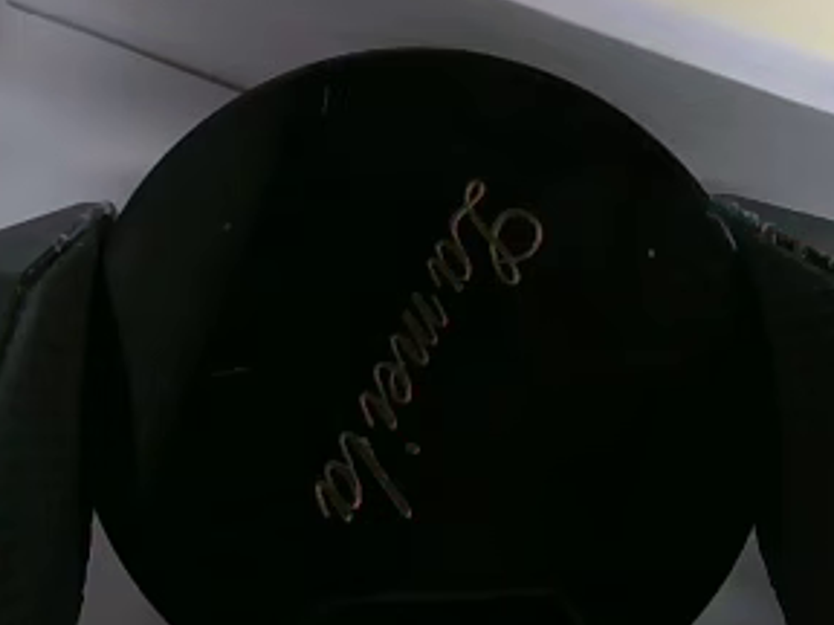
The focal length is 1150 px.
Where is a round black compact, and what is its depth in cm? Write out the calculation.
Position in the image: (430, 426)
Opposite edges: (99, 393), (763, 393)
Apparent span = 763 - 99 = 664 px
Real span: about 4.7 cm
Distance from the camera = focal length * real span / apparent span = 1150 * 4.7 / 664 = 8.1 cm
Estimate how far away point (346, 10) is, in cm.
10.7
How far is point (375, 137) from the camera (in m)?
0.085
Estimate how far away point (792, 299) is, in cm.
7.8
